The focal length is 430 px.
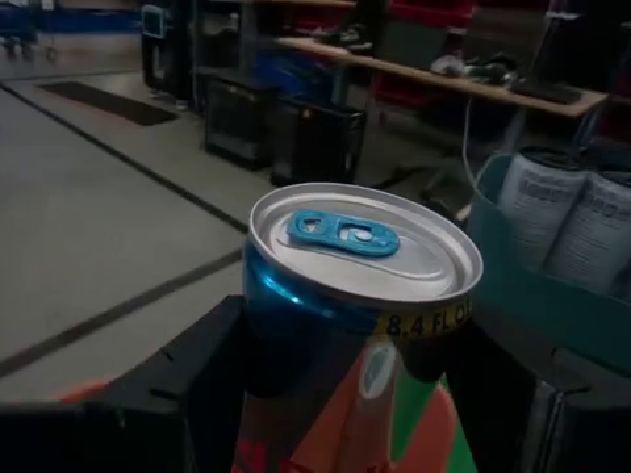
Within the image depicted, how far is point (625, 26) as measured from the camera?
2.614m

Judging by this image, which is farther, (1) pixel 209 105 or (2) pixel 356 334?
(1) pixel 209 105

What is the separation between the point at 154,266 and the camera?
5.858 ft

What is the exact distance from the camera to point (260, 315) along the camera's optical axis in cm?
8.7

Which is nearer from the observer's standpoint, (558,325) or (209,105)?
(558,325)

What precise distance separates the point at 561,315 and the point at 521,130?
2.180m

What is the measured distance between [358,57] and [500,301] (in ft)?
7.792

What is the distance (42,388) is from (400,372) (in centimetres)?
146.0

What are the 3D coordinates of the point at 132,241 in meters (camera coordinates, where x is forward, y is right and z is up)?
(1.915, -0.844, -0.021)

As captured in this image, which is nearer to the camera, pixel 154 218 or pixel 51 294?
pixel 51 294

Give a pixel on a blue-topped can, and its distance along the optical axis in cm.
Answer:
(359, 284), 8.2 cm

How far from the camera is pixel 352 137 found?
238.0 centimetres

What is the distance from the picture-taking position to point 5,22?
435.7cm

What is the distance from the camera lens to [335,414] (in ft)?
0.283

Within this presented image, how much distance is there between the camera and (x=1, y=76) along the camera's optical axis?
3.897 m

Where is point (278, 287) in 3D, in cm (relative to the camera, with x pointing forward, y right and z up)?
(8.3, -0.7, -1.0)

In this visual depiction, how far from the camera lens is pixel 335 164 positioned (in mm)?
2412
